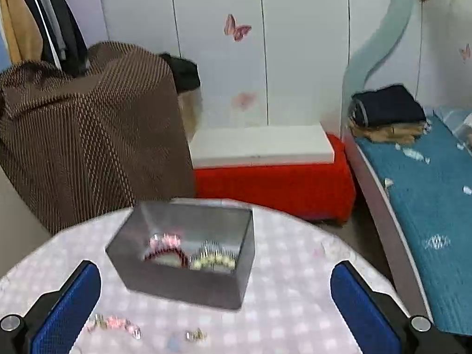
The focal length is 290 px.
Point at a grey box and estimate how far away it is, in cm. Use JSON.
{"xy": [229, 228], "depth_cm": 34.0}
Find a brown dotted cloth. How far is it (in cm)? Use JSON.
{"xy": [97, 143], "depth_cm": 67.8}
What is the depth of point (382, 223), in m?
0.839
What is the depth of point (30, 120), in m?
0.689
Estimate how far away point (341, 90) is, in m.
1.239
